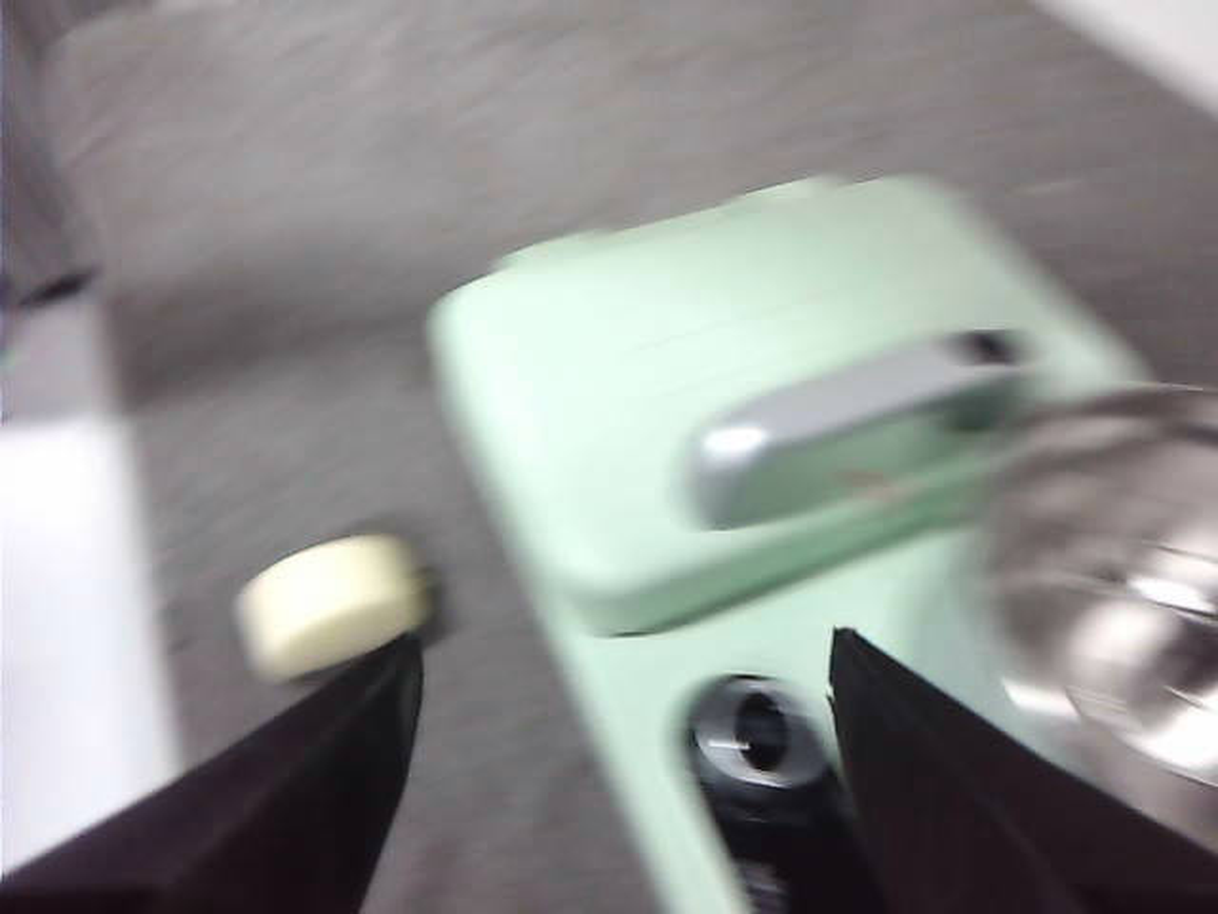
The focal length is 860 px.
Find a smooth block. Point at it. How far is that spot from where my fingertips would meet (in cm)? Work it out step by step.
Where the fingertips would meet: at (631, 660), depth ≈ 12.3 cm
Smooth block: at (339, 598), depth ≈ 33.6 cm
Forward = object depth − fingertip depth = 33.6 − 12.3 = 21.3 cm
Right of the fingertips ≈ -11.2 cm
Down from the fingertips ≈ 2.7 cm
Total distance = √(forward² + right² + down²) = √(21.3² + (-11.2)² + 2.7²) = 24.2 cm
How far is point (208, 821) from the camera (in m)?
0.076
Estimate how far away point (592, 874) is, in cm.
30.5
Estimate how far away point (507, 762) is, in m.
0.328
